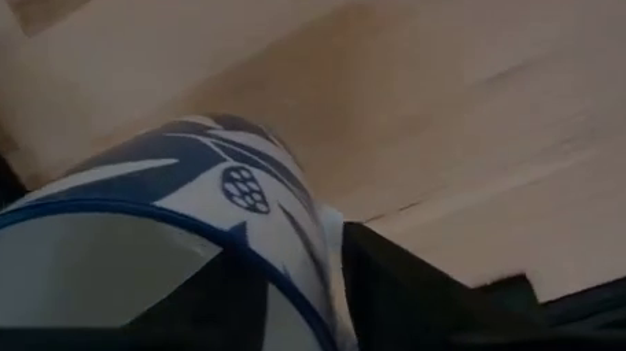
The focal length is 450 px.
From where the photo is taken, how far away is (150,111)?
0.168 metres

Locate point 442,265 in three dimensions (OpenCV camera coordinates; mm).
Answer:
(55, 39, 198)

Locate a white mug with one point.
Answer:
[158, 232]

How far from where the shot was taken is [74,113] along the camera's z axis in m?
0.167

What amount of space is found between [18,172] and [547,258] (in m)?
0.226

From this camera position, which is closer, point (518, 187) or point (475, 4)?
point (475, 4)

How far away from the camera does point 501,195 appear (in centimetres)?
18.5

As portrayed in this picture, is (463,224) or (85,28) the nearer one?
(85,28)

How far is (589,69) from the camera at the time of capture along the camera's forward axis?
16.7 cm

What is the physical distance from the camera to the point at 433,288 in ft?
0.242

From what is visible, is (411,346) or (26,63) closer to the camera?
(411,346)

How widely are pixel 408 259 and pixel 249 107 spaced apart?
0.102 meters

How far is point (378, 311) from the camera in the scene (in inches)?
3.23

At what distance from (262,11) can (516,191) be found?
0.397ft

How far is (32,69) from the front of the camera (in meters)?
0.160

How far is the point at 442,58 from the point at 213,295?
0.129m

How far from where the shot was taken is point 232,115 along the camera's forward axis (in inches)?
6.23

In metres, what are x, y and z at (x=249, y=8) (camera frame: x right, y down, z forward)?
(-0.023, -0.059, 0.155)
